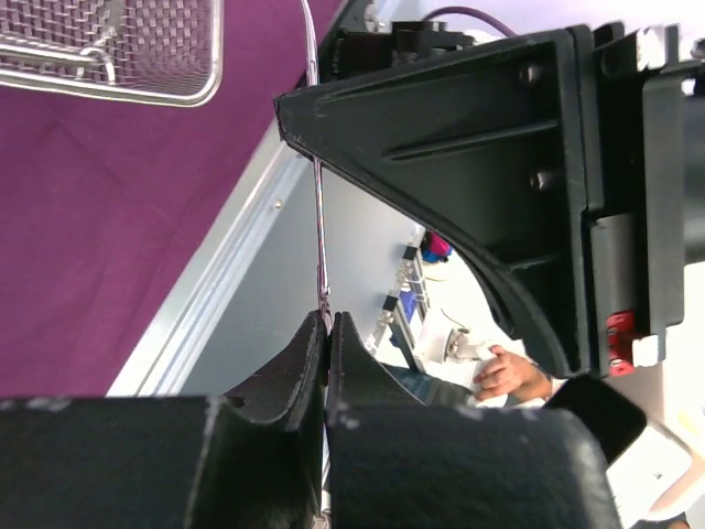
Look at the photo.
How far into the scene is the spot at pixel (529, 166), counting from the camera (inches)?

5.0 inches from the camera.

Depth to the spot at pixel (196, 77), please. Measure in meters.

Around 0.244 meters.

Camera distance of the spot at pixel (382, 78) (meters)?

Around 0.123 meters.

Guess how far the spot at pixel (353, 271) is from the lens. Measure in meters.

The spot at pixel (353, 271) sits about 0.666 meters away.

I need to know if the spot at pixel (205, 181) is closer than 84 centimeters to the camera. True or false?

True

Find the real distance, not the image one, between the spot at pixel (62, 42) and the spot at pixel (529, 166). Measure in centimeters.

Estimated: 24.9 centimeters.

